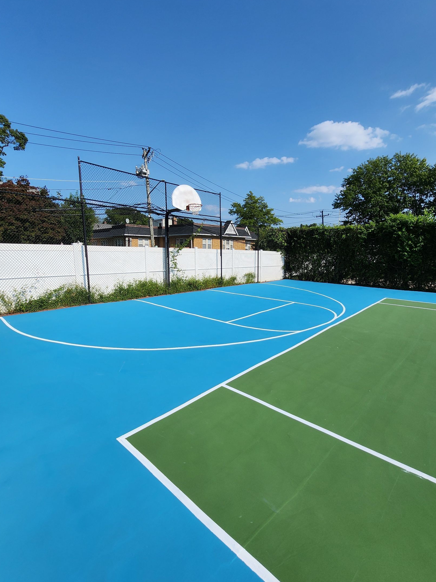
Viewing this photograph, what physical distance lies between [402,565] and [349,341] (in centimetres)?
482

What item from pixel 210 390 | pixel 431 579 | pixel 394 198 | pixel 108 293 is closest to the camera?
pixel 431 579

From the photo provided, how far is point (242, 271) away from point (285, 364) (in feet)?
38.3

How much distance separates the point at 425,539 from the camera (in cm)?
195

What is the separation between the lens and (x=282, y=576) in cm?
171

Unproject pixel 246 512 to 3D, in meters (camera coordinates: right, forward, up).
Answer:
(0.22, 2.15, -1.71)

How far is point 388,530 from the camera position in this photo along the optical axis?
2007 millimetres

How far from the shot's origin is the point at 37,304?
917 cm

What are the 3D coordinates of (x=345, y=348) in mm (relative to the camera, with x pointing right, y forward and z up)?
(2624, 5760, -1190)

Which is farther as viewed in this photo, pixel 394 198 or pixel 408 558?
pixel 394 198

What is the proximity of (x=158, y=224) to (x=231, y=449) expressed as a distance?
16.3m

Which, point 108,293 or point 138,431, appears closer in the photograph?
point 138,431

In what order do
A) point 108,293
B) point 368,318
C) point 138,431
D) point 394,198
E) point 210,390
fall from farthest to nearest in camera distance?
point 394,198, point 108,293, point 368,318, point 210,390, point 138,431

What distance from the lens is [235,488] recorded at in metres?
2.36

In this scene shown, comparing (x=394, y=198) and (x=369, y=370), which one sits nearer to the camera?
(x=369, y=370)

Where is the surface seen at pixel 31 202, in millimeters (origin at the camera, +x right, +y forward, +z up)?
(-10136, 15447, 4782)

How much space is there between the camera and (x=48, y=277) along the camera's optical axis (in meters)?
9.61

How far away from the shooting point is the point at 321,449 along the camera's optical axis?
9.28 feet

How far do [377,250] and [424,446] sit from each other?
594 inches

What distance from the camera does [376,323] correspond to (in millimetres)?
7777

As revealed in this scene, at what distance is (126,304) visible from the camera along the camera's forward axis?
34.1ft

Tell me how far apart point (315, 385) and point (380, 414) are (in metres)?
0.92

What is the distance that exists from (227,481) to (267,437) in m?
0.73
